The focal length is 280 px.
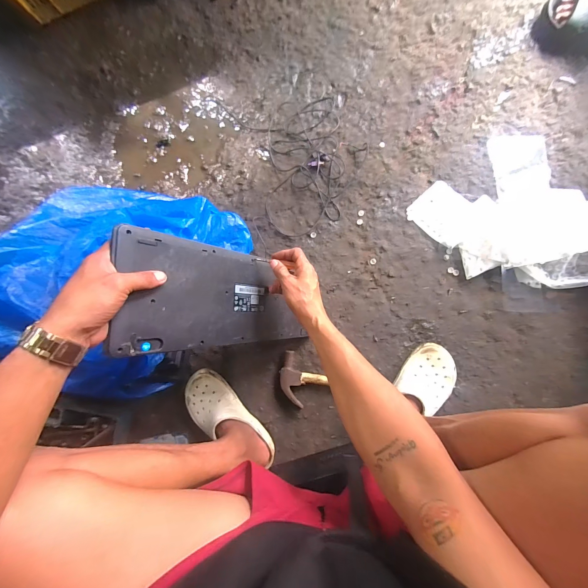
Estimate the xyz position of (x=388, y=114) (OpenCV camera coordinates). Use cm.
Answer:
(25.0, -47.6, 75.4)

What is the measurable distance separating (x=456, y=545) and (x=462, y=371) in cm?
48.1

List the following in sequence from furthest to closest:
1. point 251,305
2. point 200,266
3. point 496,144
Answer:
point 496,144, point 251,305, point 200,266

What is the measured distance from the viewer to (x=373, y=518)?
15.11 inches

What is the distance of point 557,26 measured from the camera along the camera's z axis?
707mm

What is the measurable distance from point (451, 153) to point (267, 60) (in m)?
0.560

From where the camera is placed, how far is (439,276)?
68.7 cm

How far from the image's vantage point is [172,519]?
37.9 centimetres

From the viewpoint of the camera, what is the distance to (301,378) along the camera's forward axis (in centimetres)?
66.5

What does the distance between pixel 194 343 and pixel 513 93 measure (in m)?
0.961

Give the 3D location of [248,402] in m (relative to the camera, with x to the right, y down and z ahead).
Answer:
(-0.110, 0.263, 0.689)

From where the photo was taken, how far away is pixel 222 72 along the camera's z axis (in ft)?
2.644

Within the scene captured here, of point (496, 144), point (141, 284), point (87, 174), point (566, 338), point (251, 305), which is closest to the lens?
point (141, 284)

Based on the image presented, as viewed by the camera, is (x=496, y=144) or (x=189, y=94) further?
(x=189, y=94)

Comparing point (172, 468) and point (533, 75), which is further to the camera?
point (533, 75)

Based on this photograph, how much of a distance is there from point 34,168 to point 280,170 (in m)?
0.726

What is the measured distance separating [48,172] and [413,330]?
1102 mm

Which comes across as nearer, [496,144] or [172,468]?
[172,468]

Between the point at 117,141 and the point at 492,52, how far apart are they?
104.2 cm

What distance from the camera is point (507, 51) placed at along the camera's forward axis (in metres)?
0.732

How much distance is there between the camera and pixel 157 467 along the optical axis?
421mm

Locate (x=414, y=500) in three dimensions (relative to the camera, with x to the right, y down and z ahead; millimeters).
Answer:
(124, 212, 293)

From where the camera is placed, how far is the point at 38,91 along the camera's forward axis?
0.857m
